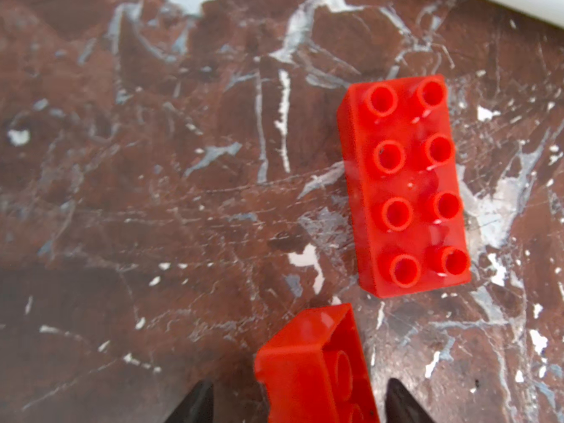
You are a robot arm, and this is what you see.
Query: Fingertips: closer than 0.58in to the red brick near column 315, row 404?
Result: no
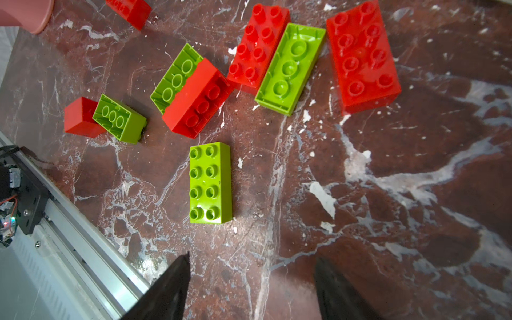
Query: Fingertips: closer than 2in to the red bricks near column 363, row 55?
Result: no
